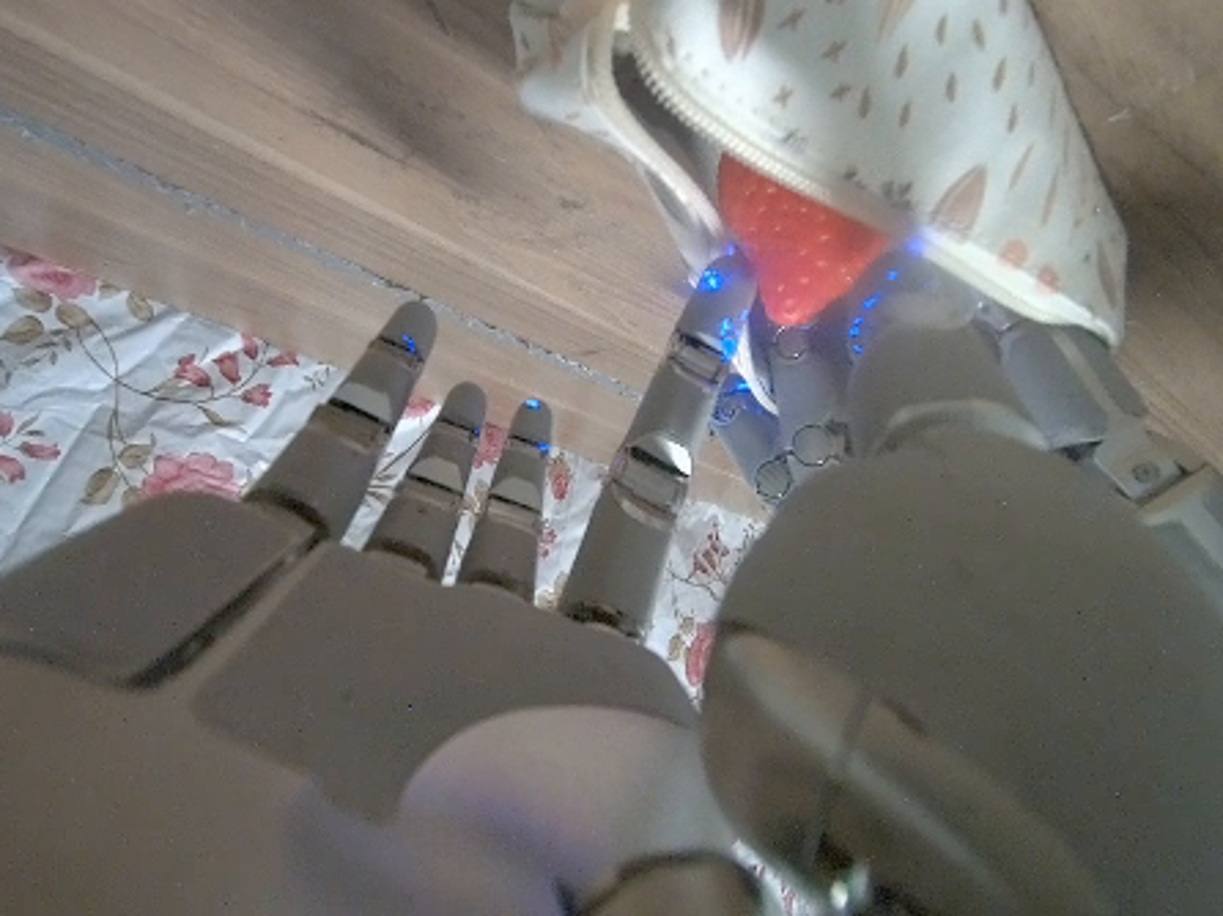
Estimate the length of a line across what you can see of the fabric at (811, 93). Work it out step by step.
Actual size ≈ 12.4 cm
Edge pixels: (517, 41), (1084, 141)
Size in pixels = √((1084 - 517)² + (141 - 41)²) = 576 px
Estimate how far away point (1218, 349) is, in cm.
20.0
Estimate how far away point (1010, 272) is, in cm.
13.8
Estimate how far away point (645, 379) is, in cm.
37.6
